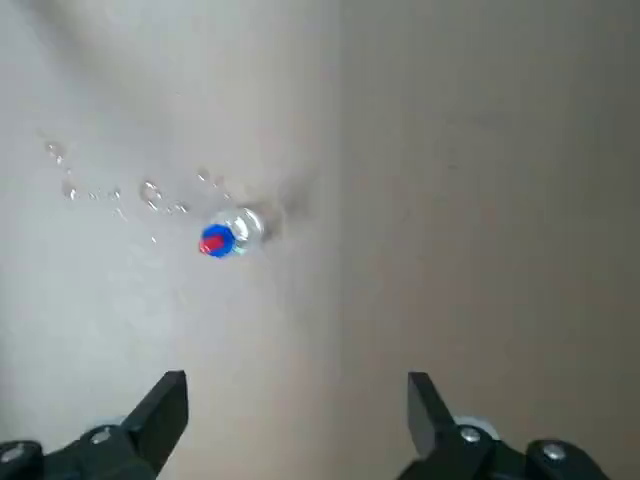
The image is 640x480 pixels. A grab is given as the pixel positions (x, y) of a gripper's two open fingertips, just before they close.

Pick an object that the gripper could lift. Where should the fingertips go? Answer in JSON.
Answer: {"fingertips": [[217, 211], [238, 260]]}

